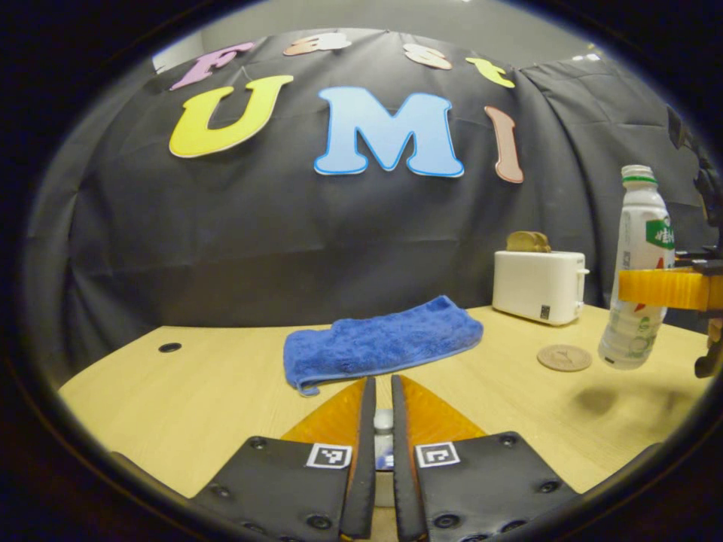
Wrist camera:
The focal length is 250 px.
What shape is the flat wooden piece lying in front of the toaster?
Round, like a disc
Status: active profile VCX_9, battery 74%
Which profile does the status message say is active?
VCX_9
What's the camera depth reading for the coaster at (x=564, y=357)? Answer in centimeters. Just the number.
25.5
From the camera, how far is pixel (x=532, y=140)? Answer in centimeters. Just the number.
56.6
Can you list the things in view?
A blue towel, a white toaster with bread, a round coaster, a white bottle, gripper jaws, a table and coloured letters on a black cloth.
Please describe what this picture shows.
A fisheye view over a gripper's jaws shows a light wooden table with several items on it, in front of a black cloth hung with colourful letters, while another gripper holds a bottle at the right.
